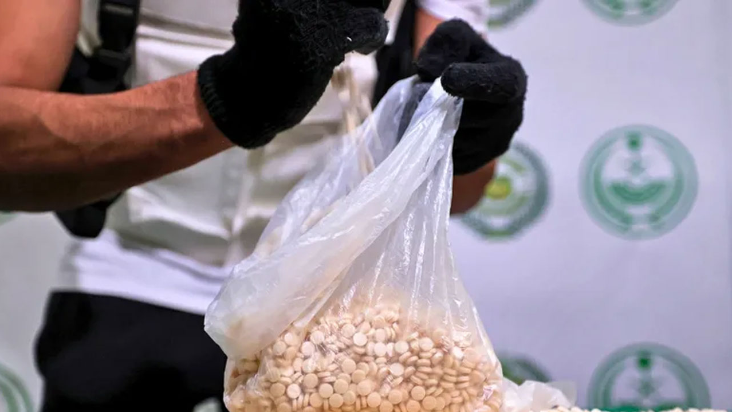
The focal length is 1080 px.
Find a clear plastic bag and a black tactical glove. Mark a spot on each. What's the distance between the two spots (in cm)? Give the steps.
Clear plastic bag: at (367, 294), depth: about 73.1 cm
Black tactical glove: at (477, 90), depth: about 75.4 cm
Gap in the image plane: about 16.2 cm
Depth gap = 75.4 - 73.1 = 2.3 cm
Distance = sqrt(gap in the image plane^2 + depth gap^2) = sqrt(16.2^2 + 2.3^2) = 16.4 cm
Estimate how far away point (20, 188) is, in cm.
86.6
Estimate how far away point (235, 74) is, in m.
0.76
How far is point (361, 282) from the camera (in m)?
0.73
